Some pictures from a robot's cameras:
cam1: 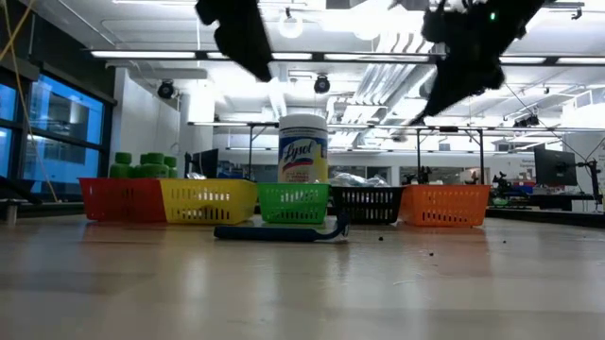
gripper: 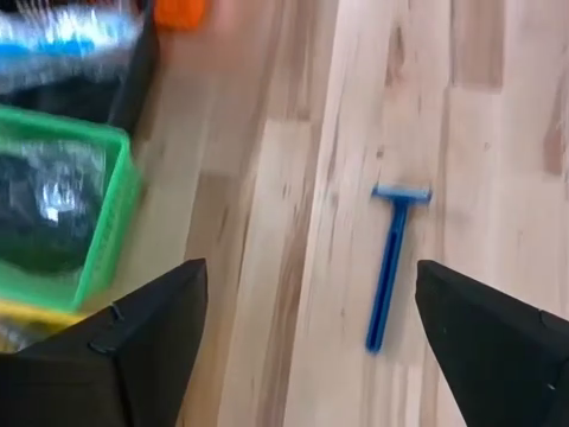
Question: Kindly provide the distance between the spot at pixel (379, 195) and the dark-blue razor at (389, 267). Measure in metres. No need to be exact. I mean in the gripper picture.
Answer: 0.05 m.

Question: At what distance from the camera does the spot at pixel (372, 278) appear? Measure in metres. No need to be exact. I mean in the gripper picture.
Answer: 0.27 m.

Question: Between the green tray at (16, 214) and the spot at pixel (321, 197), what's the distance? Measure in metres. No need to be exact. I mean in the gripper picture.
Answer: 0.21 m.

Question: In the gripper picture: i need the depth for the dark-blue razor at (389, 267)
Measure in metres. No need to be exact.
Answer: 0.27 m.

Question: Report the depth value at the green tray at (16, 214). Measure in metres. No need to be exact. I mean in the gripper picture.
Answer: 0.25 m.

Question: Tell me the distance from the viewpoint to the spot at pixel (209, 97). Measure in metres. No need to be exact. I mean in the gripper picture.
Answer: 0.31 m.

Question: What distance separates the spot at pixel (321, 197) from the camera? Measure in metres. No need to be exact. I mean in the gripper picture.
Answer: 0.29 m.

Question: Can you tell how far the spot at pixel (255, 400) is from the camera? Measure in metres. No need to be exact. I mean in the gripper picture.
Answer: 0.25 m.

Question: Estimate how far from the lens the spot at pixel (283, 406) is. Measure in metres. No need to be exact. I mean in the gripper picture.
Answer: 0.25 m.

